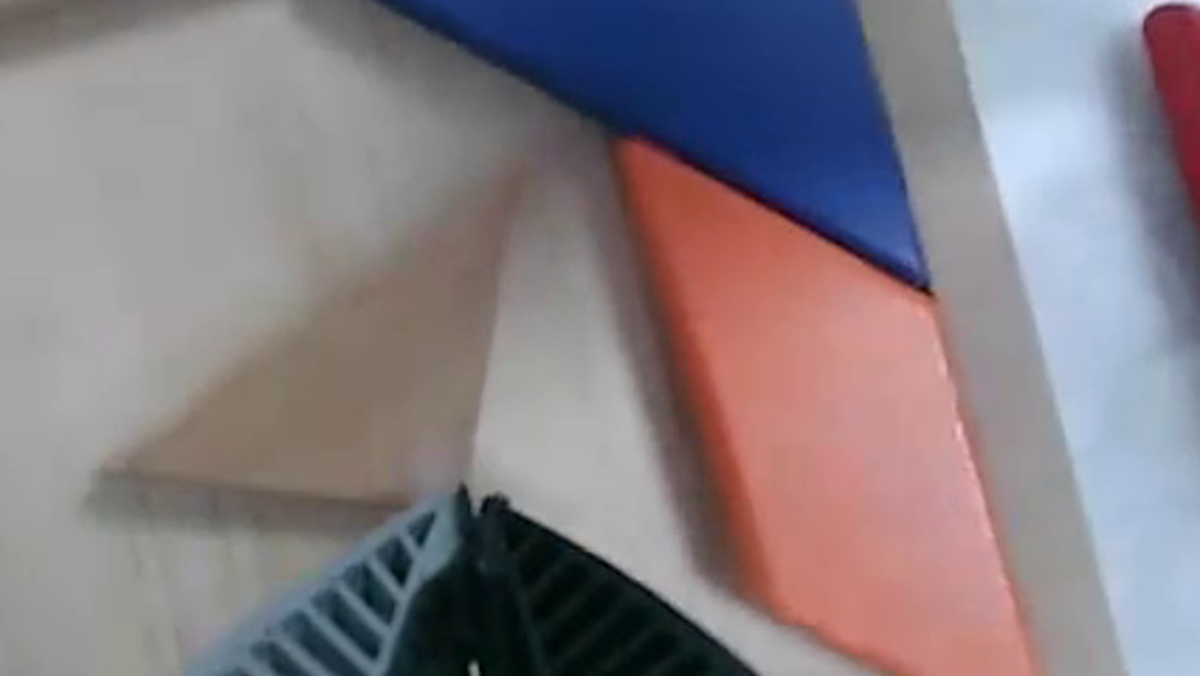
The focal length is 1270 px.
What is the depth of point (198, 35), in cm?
11.9
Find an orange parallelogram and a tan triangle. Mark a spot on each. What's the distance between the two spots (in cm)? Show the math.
Orange parallelogram: at (812, 359), depth ≈ 12.2 cm
Tan triangle: at (356, 407), depth ≈ 12.5 cm
Offset across the image ≈ 4.5 cm
Depth offset = 12.5 − 12.2 = 0.3 cm
Straight-line distance = √(offset across the image² + depth offset²) = √(4.5² + 0.3²) = 4.5 cm
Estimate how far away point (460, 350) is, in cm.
12.6
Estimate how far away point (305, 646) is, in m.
0.103
